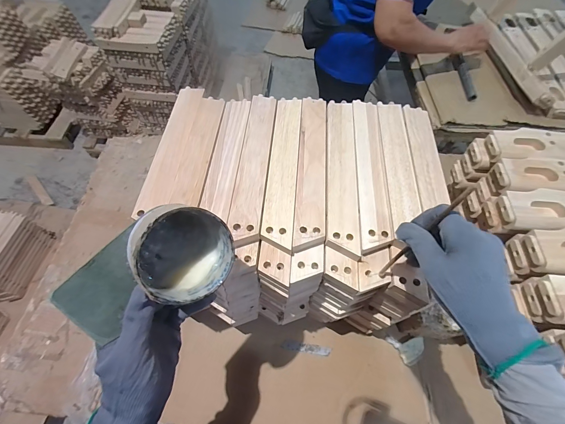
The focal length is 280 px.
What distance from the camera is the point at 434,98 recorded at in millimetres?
828

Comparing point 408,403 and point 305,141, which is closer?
point 305,141

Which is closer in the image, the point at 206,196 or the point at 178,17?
the point at 206,196

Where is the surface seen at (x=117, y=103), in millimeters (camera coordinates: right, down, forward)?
(-999, -656, 1690)

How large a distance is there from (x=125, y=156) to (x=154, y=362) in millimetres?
759

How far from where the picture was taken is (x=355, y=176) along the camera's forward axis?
429mm

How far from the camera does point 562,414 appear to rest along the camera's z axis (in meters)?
0.188

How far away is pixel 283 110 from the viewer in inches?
19.84

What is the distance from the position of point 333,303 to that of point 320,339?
17.0 cm

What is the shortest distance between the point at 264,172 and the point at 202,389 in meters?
0.433

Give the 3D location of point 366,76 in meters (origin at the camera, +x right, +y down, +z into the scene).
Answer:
(0.290, -0.464, 0.966)

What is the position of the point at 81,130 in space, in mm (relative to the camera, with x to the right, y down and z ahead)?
(-1440, -582, 2000)

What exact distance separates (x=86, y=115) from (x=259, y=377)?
71.65 inches

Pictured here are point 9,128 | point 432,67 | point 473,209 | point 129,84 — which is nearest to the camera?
point 473,209

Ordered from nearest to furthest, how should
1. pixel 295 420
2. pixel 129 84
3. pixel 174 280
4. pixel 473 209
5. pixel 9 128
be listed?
pixel 174 280
pixel 295 420
pixel 473 209
pixel 129 84
pixel 9 128

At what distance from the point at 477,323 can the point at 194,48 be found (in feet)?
6.444

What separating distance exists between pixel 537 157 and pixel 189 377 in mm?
797

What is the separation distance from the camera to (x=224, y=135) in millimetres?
468

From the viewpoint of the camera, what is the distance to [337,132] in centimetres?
47.7

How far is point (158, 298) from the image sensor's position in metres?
0.223

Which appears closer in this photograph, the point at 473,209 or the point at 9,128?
the point at 473,209

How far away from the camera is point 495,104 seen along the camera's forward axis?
0.804 metres

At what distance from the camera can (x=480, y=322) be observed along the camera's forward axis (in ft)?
0.722
